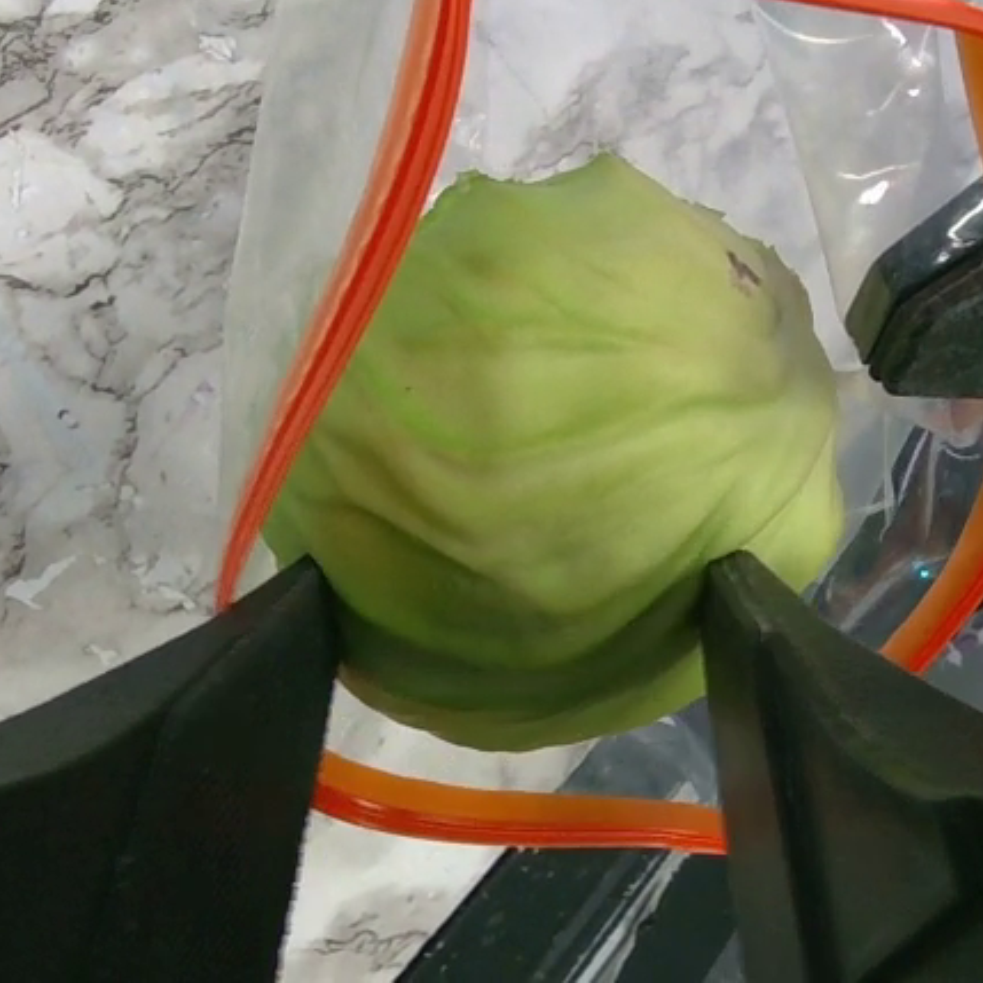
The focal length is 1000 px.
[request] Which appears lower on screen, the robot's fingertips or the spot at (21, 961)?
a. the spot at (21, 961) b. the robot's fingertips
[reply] a
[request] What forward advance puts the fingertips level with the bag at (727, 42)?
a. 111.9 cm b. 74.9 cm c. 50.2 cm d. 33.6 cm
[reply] d
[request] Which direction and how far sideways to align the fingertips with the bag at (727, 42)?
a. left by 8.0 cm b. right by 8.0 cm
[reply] b
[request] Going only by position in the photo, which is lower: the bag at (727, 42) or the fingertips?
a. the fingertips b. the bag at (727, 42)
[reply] a
